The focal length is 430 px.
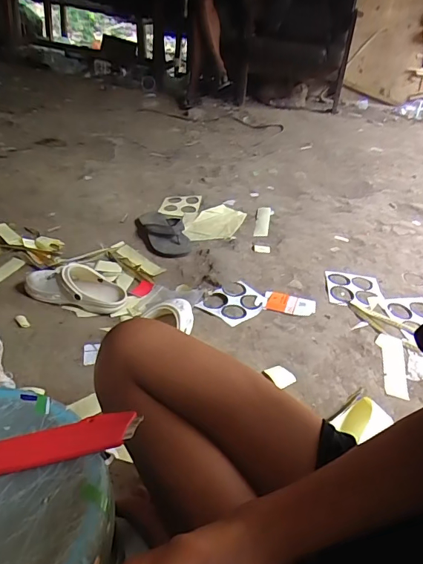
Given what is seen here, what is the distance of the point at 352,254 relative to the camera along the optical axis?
1176mm

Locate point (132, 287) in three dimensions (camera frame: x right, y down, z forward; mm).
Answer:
(-199, 14, 1073)

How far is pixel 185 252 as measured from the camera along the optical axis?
47.45 inches

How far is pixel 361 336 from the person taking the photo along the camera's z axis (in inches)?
35.74

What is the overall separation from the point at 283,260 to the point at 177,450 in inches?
30.64

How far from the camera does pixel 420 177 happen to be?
170.8 cm

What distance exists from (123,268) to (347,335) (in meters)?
0.59

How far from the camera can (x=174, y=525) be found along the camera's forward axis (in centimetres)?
41.3

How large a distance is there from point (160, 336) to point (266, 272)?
622 millimetres

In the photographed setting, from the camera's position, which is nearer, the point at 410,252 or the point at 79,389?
the point at 79,389

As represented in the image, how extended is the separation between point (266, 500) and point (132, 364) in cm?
20.1

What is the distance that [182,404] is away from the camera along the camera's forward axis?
457mm

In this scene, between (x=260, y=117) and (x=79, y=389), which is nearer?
(x=79, y=389)

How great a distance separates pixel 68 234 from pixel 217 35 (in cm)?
156.0

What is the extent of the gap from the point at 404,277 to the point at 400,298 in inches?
4.41

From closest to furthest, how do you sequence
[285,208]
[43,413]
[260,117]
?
[43,413] < [285,208] < [260,117]

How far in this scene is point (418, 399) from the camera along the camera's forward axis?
0.78 metres

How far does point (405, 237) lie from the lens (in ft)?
4.23

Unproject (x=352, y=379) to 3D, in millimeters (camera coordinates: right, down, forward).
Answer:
(267, 184, 803)

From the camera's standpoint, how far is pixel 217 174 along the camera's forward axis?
5.569ft

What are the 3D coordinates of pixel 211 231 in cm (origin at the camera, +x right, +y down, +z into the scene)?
(0.1, -15.3, 127.9)

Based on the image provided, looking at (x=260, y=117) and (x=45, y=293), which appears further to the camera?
(x=260, y=117)

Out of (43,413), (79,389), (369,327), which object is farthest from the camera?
(369,327)
